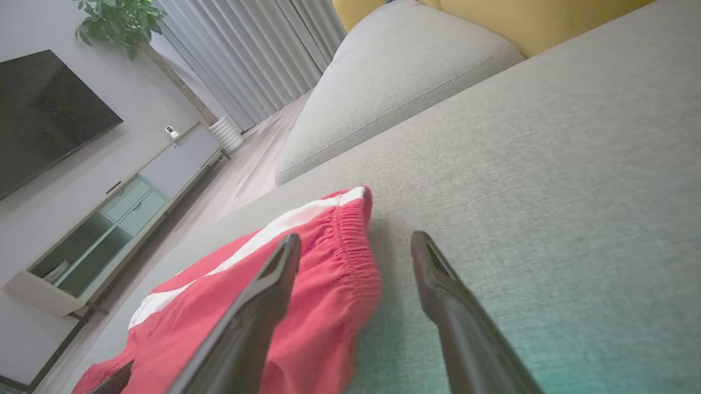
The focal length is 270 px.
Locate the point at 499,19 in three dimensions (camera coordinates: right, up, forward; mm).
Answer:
(295, 351, 554)

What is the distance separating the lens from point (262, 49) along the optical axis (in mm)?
3400

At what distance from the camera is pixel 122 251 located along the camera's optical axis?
1.86m

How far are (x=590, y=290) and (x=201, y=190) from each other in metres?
3.08

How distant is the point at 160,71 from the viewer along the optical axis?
309.4 cm

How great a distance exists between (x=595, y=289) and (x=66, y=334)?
256.2 centimetres

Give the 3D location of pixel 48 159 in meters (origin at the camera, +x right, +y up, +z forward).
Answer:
(-2.114, 0.266, 1.851)

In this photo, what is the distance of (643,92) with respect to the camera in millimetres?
158

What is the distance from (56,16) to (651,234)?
382.9 cm

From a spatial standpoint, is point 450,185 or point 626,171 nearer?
point 626,171

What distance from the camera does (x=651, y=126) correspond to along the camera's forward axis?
13.8 cm

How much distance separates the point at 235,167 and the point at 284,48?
1.68m

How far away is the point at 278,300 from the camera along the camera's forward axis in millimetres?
79

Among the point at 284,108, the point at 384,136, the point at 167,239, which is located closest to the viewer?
the point at 384,136

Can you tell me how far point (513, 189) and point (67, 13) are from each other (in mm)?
3874

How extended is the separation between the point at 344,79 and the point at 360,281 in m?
0.73

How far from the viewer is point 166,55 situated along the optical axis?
324.4cm

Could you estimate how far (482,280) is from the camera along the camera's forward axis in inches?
5.00

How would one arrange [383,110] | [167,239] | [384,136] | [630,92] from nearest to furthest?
[630,92], [384,136], [383,110], [167,239]

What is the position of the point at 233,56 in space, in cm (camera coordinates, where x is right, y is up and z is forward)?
(-143.5, 171.3, 346.4)

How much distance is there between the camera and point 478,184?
17.3cm

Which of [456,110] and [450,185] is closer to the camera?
[450,185]

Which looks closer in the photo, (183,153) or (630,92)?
(630,92)
